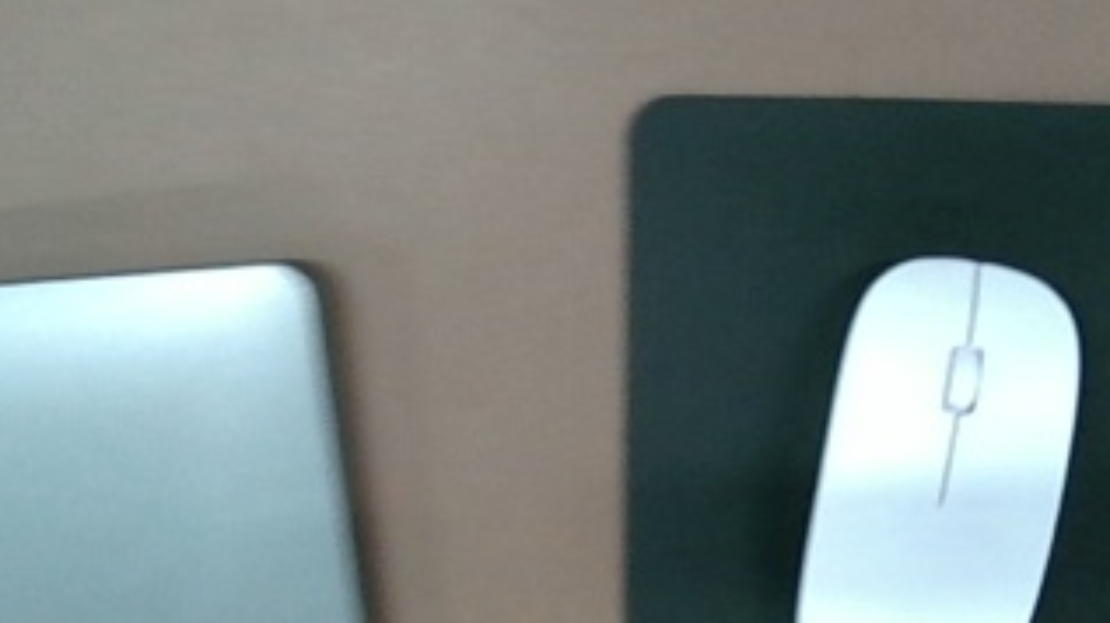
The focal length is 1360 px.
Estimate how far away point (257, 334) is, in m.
0.337
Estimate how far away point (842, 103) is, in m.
0.330
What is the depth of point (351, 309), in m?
0.345
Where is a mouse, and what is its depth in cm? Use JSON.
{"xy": [950, 446], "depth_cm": 32.1}
